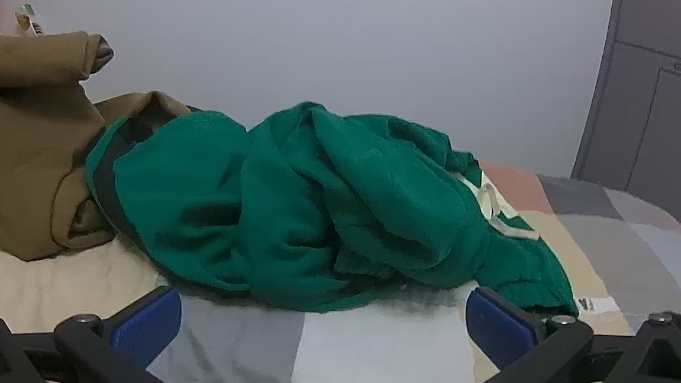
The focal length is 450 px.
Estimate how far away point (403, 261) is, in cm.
42.0
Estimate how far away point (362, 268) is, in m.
0.449
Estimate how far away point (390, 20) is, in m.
1.610
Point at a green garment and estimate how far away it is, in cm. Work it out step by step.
Position in the image: (310, 210)
Opposite edges: (330, 310), (333, 114)
Size in pixels = √((333 − 330)² + (310 − 114)²) = 196 px
Physical size ≈ 20.7 cm
Depth = focal length × physical size / size in pixels = 450 × 20.7 / 196 = 47.5 cm
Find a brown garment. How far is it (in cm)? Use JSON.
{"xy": [34, 127], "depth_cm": 49.1}
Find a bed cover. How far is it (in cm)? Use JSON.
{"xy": [402, 352], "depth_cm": 40.1}
